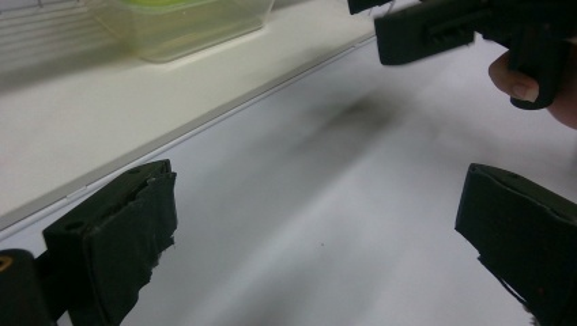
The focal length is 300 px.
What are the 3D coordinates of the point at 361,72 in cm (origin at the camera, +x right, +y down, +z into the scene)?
(7.2, -9.0, 29.4)

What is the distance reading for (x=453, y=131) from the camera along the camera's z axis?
27.1cm

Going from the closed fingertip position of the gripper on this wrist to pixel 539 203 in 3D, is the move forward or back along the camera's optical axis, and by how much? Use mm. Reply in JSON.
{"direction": "back", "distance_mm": 47}

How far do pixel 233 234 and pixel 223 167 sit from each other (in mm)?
46

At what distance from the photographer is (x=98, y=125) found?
0.170 metres

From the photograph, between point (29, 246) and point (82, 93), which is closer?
point (29, 246)

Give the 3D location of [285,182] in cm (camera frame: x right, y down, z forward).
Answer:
(-0.2, 1.3, 19.4)

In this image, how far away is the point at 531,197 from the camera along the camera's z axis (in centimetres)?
6.8

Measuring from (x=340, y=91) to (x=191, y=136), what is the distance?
0.140 meters

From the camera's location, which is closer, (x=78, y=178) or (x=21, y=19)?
(x=78, y=178)

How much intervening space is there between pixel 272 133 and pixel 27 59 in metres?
0.164

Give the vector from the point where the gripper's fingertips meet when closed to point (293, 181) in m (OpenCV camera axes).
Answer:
(-0.007, 0.004, 0.082)

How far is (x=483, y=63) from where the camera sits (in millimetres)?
372

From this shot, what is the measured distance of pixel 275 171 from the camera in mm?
197

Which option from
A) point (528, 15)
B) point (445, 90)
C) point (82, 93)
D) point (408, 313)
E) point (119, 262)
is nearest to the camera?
point (119, 262)

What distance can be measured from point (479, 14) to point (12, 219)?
221mm

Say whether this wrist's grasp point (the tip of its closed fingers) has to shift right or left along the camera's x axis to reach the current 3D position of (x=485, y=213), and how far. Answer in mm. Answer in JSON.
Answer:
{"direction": "right", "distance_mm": 43}

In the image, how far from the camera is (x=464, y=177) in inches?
9.30

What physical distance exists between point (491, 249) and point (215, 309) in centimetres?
11.8

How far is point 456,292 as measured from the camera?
0.173m

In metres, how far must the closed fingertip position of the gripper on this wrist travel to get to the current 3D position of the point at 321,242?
0.072

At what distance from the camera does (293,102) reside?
0.798ft

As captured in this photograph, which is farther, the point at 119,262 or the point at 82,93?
the point at 82,93

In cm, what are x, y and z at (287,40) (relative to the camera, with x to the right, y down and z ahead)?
(-0.1, -11.5, 27.4)

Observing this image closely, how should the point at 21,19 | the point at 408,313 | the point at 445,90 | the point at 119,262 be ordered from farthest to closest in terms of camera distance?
the point at 445,90, the point at 21,19, the point at 408,313, the point at 119,262

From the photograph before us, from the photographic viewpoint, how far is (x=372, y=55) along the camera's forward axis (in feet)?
1.052

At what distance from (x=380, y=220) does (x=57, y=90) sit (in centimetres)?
21.7
